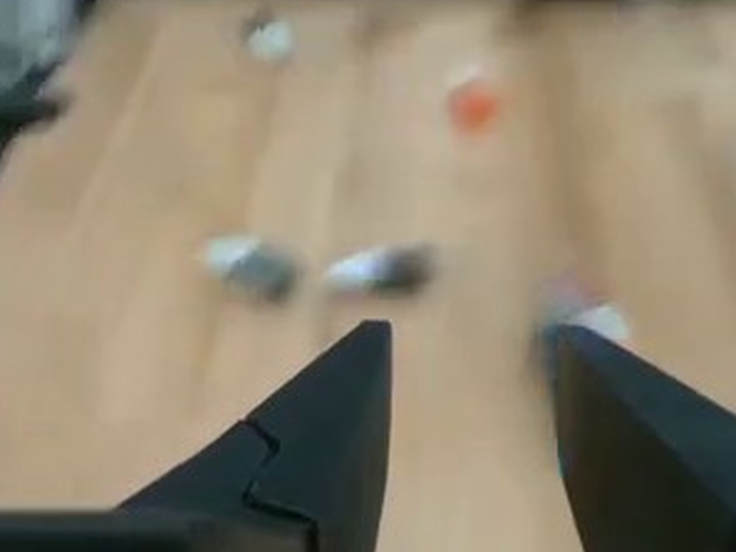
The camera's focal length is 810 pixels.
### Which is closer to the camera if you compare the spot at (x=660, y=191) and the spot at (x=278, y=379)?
spot at (x=278, y=379)

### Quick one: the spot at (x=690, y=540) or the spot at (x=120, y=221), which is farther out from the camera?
spot at (x=120, y=221)

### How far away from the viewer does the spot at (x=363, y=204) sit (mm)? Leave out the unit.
442

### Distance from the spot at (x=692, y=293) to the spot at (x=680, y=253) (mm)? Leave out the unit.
26

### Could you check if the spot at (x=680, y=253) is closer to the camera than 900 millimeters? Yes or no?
Yes.

